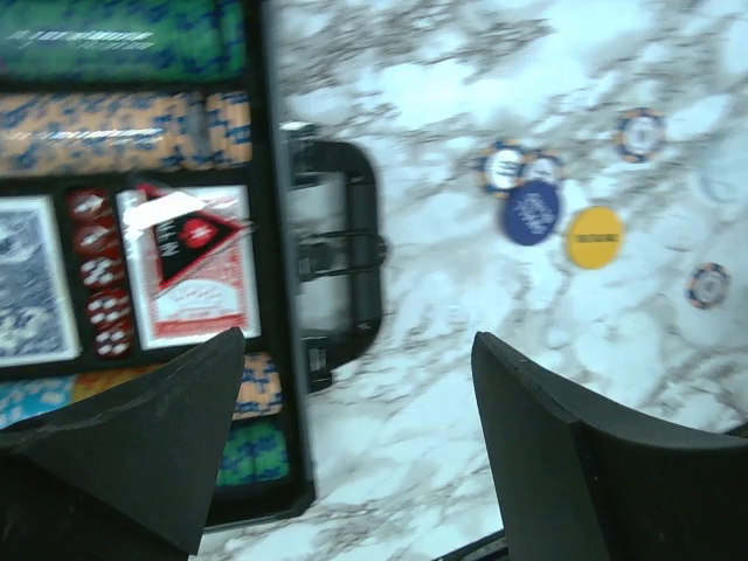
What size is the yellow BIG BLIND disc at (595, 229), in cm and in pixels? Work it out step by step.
Real size ≈ 4.7 cm
Edges: (595, 207), (595, 268)
Size in the image = 268 − 207 = 61 px
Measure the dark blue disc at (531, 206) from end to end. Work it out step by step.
Real size ≈ 4.5 cm
Edges: (531, 181), (531, 244)
Size in the image = 244 − 181 = 63 px
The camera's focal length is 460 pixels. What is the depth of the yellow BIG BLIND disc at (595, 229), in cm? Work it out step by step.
Distance from the camera = focal length × real size ÷ size in the image = 460 × 4.7 ÷ 61 = 35.4 cm
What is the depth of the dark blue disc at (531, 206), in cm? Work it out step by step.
Distance from the camera = focal length × real size ÷ size in the image = 460 × 4.5 ÷ 63 = 32.9 cm
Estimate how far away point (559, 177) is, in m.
0.332
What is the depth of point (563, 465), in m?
0.076
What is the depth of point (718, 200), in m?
0.369
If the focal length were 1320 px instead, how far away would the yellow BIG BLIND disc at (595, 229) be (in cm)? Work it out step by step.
Distance from the camera = focal length × real size ÷ size in the image = 1320 × 4.7 ÷ 61 = 101.7 cm
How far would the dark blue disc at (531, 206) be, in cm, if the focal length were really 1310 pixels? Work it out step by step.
Distance from the camera = focal length × real size ÷ size in the image = 1310 × 4.5 ÷ 63 = 93.6 cm
